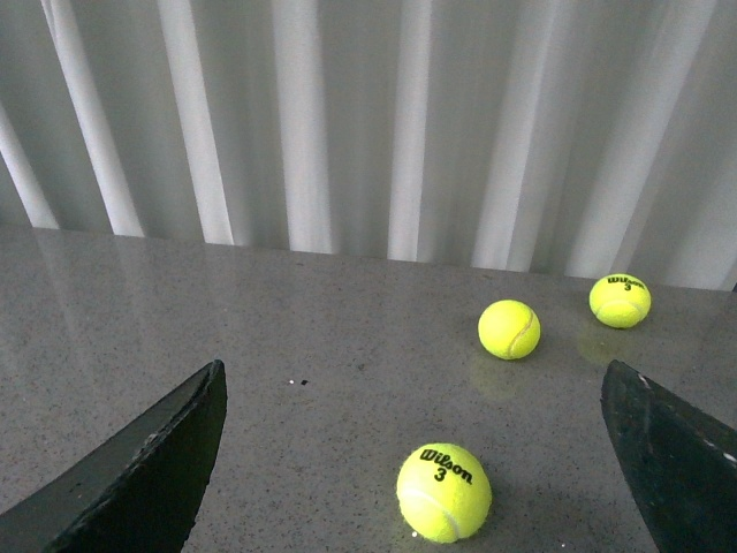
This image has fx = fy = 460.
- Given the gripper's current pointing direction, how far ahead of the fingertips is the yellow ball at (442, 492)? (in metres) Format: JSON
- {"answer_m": 0.126}
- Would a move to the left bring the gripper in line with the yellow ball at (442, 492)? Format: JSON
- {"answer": false}
